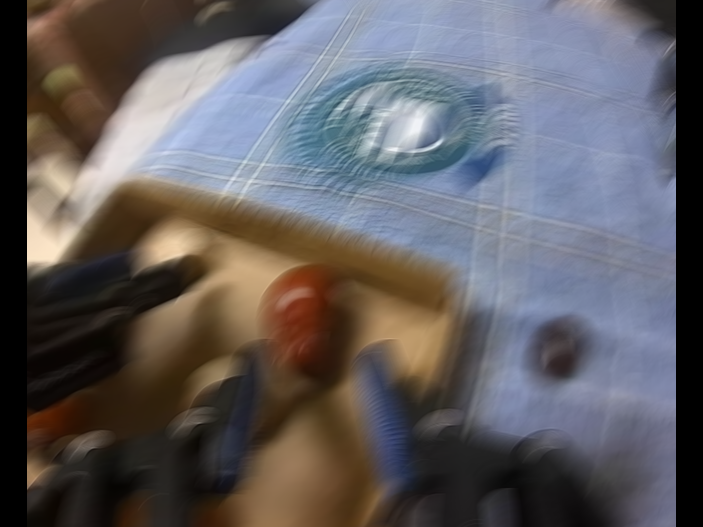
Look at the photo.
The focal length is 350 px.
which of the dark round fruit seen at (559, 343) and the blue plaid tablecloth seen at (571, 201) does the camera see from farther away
I'd go with the blue plaid tablecloth.
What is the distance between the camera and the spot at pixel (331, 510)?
It's 11.5 cm away.
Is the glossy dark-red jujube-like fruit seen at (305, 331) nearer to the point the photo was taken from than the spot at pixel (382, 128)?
Yes
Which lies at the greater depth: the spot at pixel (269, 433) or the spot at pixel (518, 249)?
The spot at pixel (518, 249) is farther.
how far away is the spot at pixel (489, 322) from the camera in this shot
Close to 14.8 cm.
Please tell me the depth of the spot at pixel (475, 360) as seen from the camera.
Around 14.1 cm.
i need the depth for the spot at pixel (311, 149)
Maybe 21.8 cm.
